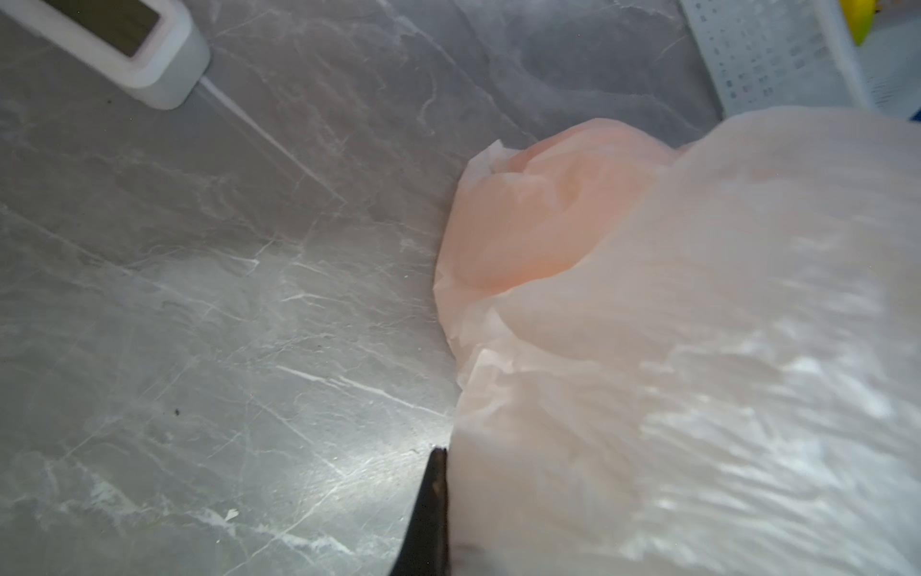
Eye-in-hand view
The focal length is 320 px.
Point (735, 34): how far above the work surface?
41 mm
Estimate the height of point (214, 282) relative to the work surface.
0 mm
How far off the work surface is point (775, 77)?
58 mm
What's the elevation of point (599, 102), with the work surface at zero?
0 mm
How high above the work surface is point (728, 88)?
19 mm
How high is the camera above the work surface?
243 mm
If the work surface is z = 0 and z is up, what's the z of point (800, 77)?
75 mm
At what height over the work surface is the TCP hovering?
152 mm
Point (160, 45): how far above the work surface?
31 mm
